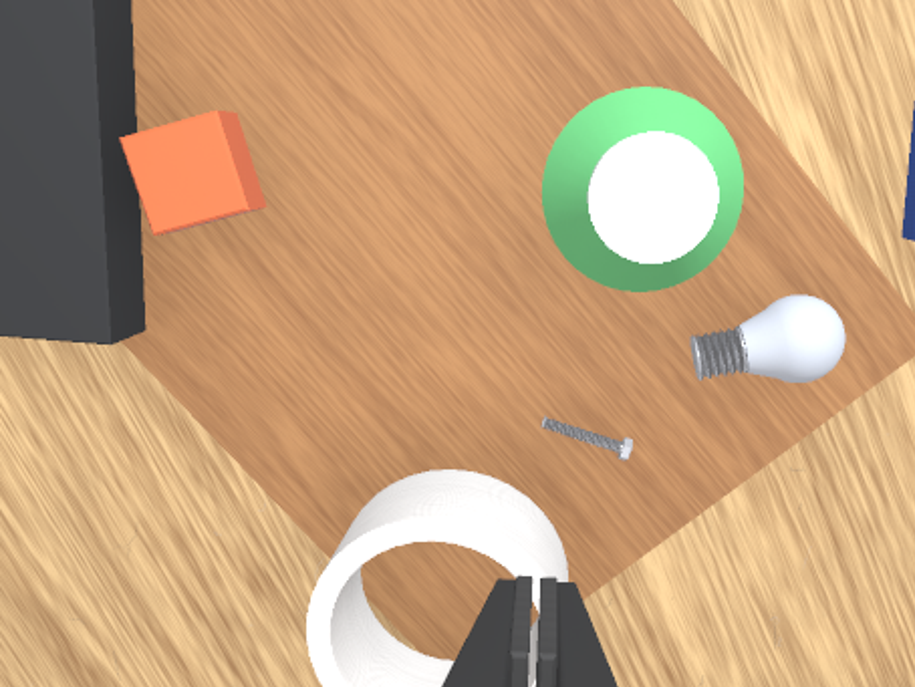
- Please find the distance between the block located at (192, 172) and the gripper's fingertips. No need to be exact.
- 24 centimetres.
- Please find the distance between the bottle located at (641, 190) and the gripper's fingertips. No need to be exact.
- 12 centimetres.
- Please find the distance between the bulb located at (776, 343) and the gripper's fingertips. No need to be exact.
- 20 centimetres.
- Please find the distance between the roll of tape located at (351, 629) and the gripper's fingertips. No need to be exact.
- 23 centimetres.
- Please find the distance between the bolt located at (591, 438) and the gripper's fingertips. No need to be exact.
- 21 centimetres.
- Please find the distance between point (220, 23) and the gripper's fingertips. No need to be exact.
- 27 centimetres.
